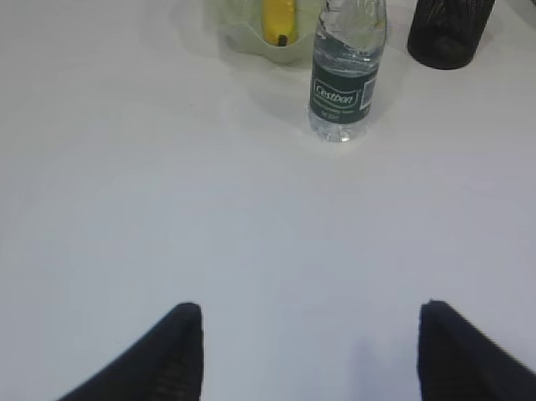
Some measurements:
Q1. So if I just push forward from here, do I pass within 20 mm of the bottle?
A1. No.

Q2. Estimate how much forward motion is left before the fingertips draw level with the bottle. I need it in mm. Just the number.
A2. 330

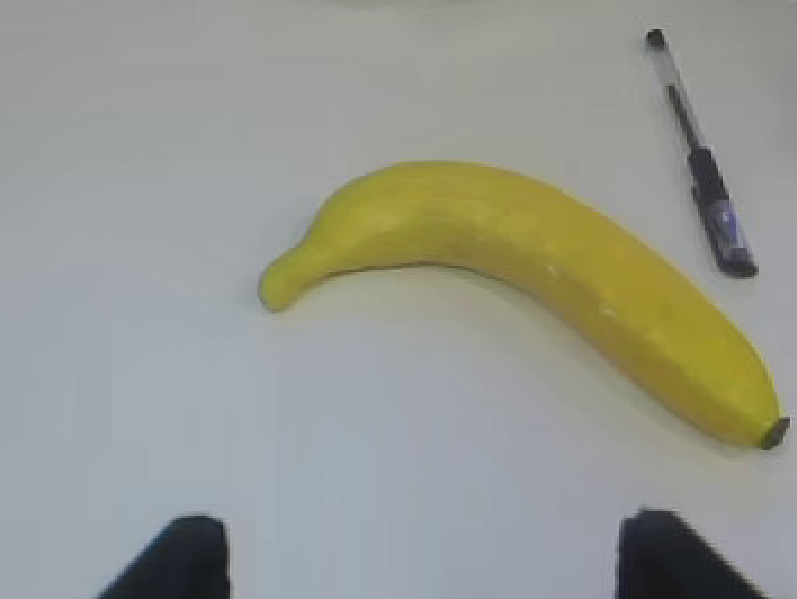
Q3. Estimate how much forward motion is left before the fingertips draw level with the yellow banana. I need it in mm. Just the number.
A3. 284

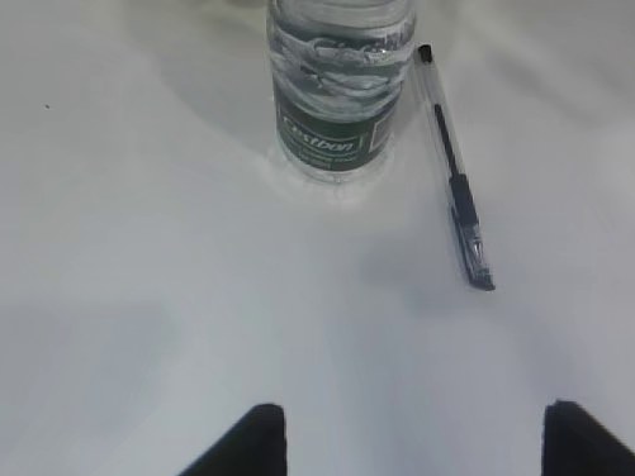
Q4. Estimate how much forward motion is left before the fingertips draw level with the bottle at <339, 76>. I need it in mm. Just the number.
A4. 157

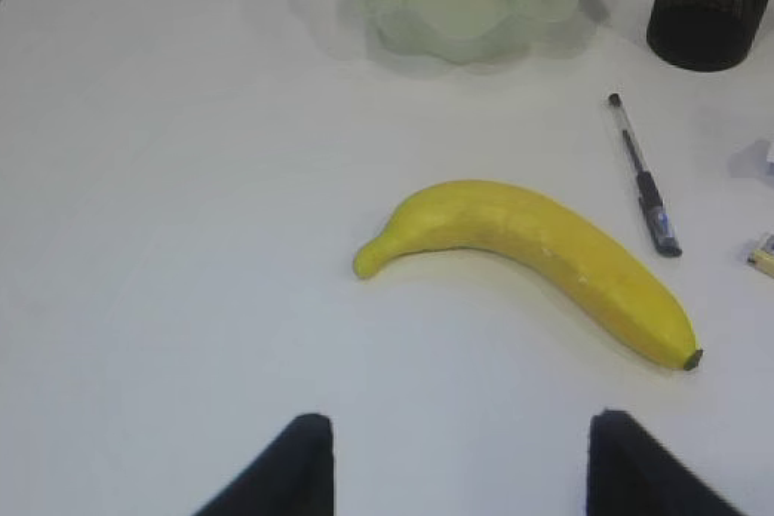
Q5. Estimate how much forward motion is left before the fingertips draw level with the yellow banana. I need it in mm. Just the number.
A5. 285

